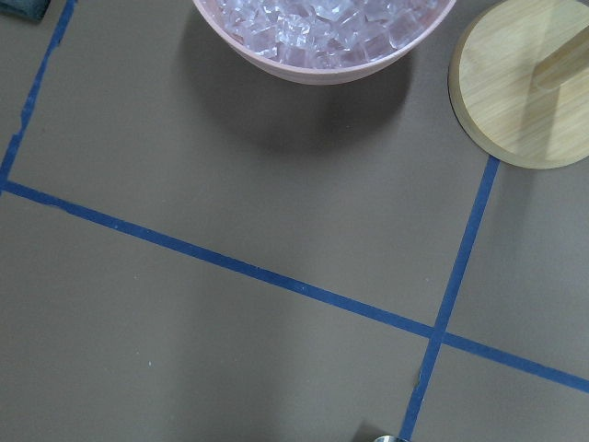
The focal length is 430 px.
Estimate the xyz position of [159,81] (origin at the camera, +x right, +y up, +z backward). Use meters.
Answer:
(-0.121, 0.123, -0.378)

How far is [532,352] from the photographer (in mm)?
354

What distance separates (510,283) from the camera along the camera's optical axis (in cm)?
35.9

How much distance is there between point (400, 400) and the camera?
1.160 feet

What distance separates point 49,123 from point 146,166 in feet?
0.317

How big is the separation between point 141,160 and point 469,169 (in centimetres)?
28.6

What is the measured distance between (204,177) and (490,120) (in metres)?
0.247

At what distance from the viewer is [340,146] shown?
0.371 metres

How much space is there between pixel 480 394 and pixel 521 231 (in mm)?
141

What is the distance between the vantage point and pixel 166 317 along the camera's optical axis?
1.190ft

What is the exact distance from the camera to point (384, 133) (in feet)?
1.216

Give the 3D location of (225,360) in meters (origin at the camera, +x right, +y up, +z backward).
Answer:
(-0.059, -0.119, -0.359)

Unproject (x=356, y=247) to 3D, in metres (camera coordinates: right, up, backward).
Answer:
(0.052, -0.024, -0.364)

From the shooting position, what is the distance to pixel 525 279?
1.178 ft

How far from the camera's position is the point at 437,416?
352 mm

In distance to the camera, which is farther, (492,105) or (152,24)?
(152,24)

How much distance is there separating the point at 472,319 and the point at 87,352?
1.072 feet

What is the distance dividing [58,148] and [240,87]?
6.69 inches

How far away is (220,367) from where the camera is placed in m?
0.359
